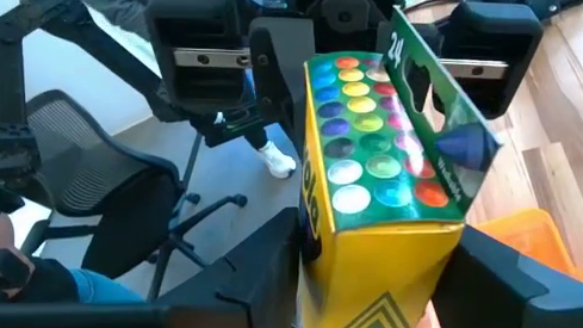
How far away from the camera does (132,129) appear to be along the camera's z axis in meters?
3.392

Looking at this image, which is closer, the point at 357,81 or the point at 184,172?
the point at 357,81

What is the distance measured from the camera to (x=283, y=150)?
2118mm

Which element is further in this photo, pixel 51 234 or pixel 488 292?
pixel 51 234

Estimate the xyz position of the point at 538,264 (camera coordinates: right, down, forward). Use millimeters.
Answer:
(45, 18, 67)

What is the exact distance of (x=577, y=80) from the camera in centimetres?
46.4

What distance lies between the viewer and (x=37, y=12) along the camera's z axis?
0.592 m

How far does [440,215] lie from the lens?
2.95 inches

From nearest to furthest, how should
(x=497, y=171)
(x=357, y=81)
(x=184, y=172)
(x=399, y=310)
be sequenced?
(x=399, y=310)
(x=357, y=81)
(x=497, y=171)
(x=184, y=172)

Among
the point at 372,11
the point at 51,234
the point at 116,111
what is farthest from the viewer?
the point at 116,111

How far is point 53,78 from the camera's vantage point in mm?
2950

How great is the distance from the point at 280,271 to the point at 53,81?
342.1 cm

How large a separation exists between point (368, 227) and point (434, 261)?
0.059 ft

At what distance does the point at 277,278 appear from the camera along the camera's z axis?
0.076 m

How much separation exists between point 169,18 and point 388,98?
0.115 m

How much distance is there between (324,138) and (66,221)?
2.059 m

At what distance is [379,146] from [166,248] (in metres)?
2.004

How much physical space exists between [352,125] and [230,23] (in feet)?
0.339

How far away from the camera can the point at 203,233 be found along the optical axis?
6.831ft

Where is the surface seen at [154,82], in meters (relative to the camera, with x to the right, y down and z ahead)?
(-0.264, -0.158, 0.777)

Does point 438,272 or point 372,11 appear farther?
point 372,11

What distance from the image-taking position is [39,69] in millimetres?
2887

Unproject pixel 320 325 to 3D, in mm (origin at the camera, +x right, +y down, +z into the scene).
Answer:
(7, 38, 92)
